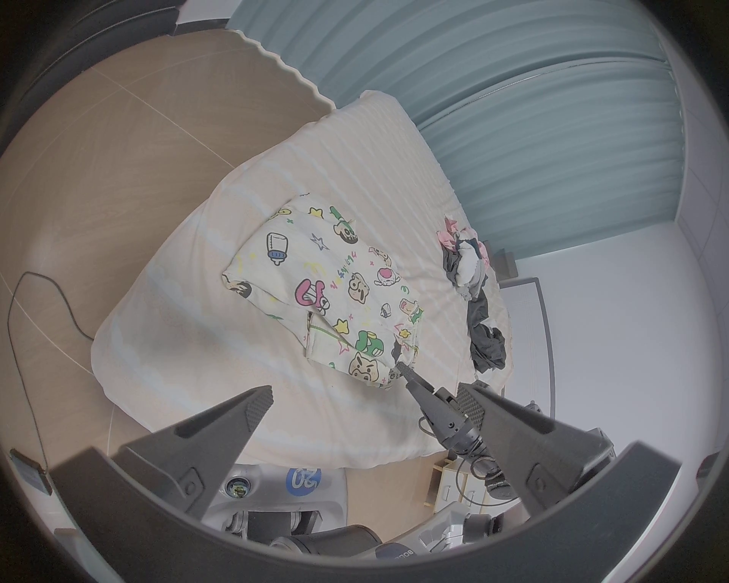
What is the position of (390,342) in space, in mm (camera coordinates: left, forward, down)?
(-39, 293, 77)

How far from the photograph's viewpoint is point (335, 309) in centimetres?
23.2

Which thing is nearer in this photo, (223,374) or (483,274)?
(223,374)

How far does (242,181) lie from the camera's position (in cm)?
22.3

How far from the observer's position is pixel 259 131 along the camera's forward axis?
0.68 m

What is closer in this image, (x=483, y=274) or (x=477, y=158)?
(x=483, y=274)

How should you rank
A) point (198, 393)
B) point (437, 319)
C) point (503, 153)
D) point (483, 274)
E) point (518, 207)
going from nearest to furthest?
point (198, 393), point (437, 319), point (483, 274), point (503, 153), point (518, 207)

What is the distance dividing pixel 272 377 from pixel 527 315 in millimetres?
2092

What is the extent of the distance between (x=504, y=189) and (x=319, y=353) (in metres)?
1.86

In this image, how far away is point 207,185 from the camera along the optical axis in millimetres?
508

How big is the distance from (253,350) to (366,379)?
0.16 meters

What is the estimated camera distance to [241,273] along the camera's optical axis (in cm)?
17.7

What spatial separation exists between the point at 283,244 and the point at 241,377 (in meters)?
0.15

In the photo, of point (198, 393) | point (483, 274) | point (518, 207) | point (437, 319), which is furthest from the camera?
point (518, 207)

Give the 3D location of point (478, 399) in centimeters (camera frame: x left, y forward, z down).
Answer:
(-5.2, 7.5, 4.9)

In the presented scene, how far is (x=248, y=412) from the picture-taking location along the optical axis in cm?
6.8

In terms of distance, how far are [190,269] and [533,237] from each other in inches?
96.43

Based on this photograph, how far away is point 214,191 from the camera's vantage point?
20.3 centimetres

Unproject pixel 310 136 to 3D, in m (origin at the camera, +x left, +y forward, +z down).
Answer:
(0.110, 0.334, -0.322)

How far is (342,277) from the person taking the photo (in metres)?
0.25

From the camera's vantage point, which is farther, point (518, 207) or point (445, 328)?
point (518, 207)

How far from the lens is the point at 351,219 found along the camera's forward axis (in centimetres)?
36.1

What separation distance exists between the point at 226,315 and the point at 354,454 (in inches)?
10.71
